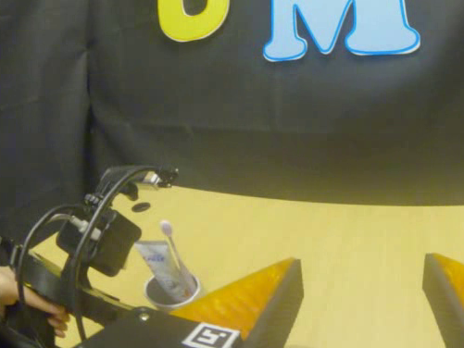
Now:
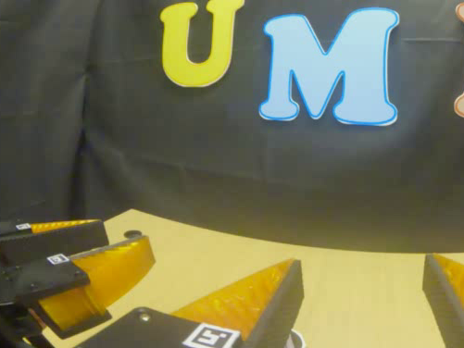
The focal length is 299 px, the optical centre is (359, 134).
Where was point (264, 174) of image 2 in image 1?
[275, 124]
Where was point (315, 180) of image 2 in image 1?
[332, 126]
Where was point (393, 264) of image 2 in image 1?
[426, 220]
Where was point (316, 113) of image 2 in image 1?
[326, 47]
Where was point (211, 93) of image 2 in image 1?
[212, 44]
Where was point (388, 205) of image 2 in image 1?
[418, 149]
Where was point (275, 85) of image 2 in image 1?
[279, 23]
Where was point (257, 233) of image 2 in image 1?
[273, 193]
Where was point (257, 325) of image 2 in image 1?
on the gripper
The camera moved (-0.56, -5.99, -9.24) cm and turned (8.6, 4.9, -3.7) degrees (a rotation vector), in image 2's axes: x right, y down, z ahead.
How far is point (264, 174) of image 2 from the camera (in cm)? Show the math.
Match in image 1: (275, 124)
Lens distortion: too large to triangulate
Depth ≈ 76.1 cm
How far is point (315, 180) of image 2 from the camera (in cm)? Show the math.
Match in image 1: (332, 126)
Lens distortion: too large to triangulate
Depth ≈ 73.2 cm
